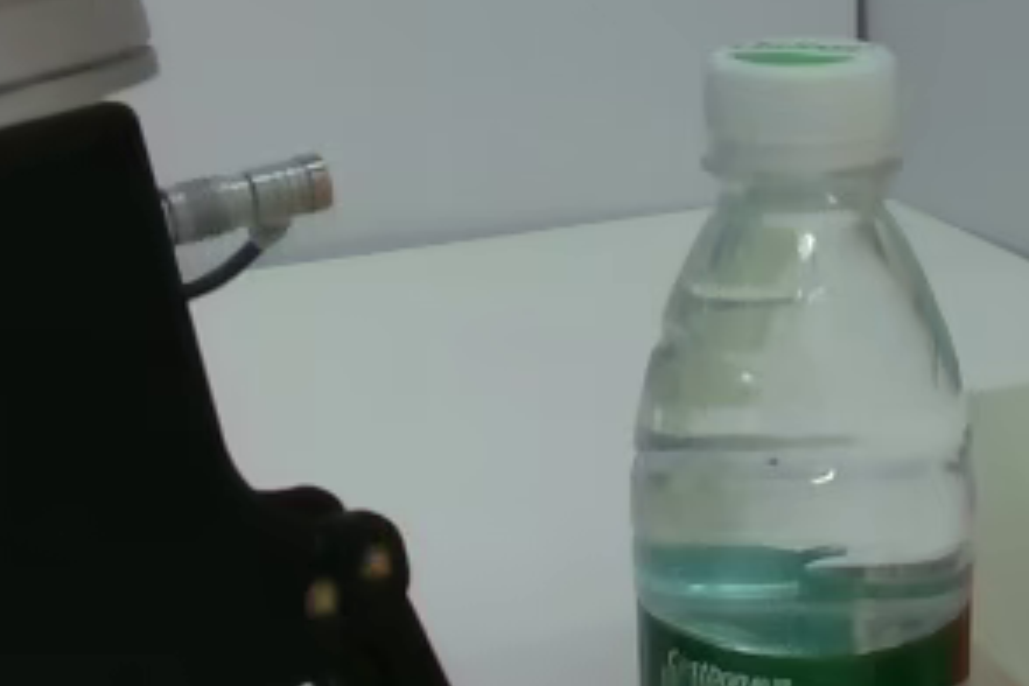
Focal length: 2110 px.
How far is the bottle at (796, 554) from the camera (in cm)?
35.8
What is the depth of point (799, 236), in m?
0.35
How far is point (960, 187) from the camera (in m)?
0.91
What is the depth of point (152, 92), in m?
0.84
